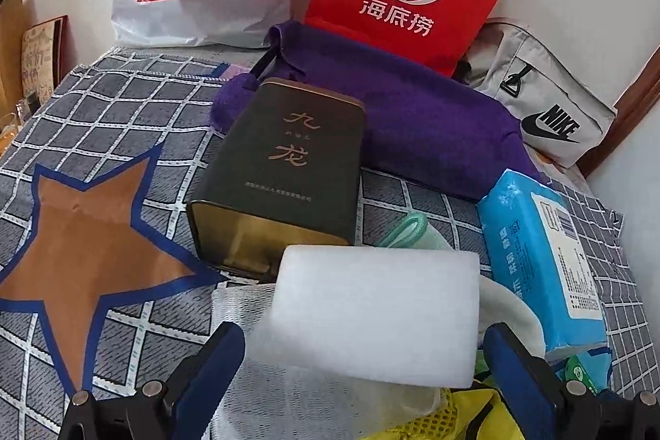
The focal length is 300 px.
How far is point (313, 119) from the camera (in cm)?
16.4
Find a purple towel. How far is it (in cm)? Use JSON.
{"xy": [435, 131], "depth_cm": 32.3}
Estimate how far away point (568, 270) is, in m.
0.193
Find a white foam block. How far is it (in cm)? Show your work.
Location: (381, 315)
Edge pixels: (369, 378), (376, 248)
Span in the image = √((376 − 369)² + (378 − 248)²) = 130 px
Physical span ≈ 4.8 cm
Distance from the camera = focal length × physical span ÷ span in the image = 300 × 4.8 ÷ 130 = 11.1 cm
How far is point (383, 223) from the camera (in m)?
0.224
